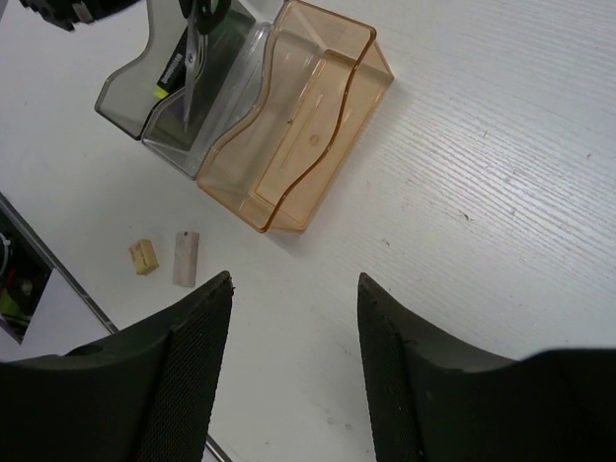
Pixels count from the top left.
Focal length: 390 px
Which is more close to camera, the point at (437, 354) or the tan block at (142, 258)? That's the point at (437, 354).
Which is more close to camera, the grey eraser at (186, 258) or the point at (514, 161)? That's the point at (514, 161).
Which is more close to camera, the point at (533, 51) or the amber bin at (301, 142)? That's the point at (533, 51).
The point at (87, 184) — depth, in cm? I'd estimate 48.0 centimetres.
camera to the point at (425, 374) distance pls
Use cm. 6.1 centimetres or so.
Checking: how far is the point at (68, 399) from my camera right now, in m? Somewhere near 0.049 metres.
